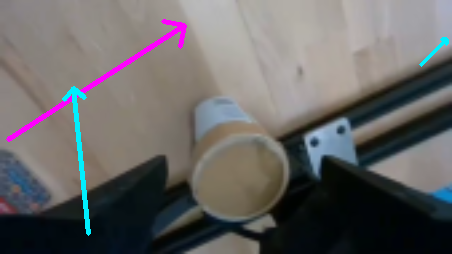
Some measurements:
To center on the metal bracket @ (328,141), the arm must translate right.
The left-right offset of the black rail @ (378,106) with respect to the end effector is 5.9 in right.
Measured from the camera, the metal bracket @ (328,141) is 9.3 in away.
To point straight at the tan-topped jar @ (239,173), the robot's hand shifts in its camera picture down.
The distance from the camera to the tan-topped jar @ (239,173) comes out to 5.2 in.
